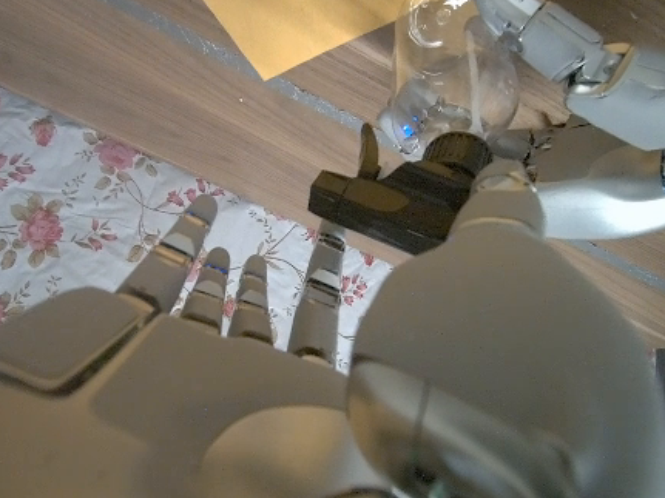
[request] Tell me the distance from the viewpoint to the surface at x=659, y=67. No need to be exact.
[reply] 18 centimeters.
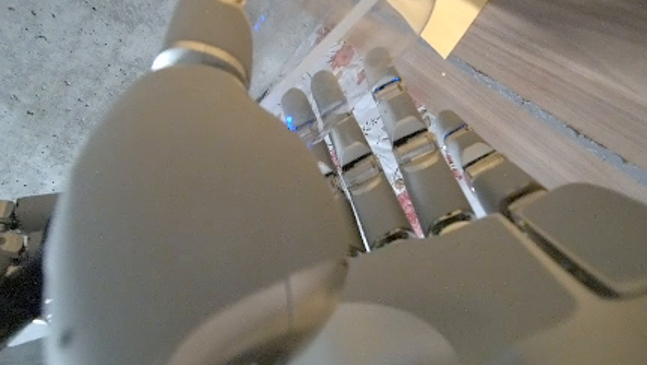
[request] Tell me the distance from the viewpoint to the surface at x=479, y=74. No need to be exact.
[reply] 27 centimeters.
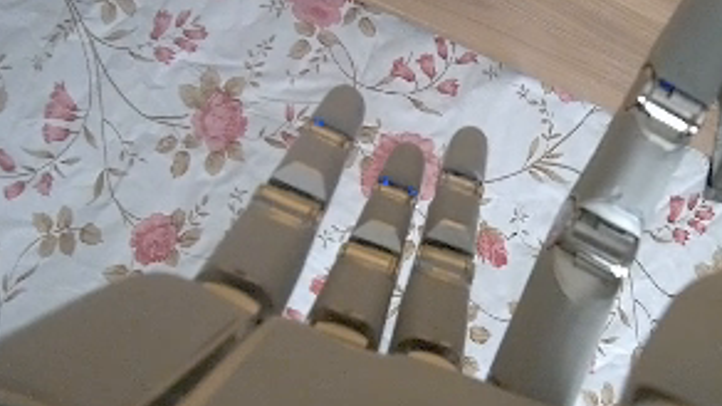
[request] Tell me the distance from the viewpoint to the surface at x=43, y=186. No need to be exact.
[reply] 63 centimeters.
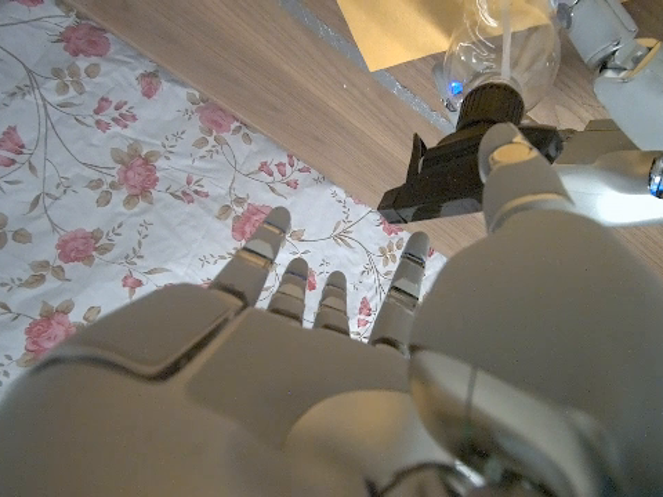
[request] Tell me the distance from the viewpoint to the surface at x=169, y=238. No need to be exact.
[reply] 52 centimeters.
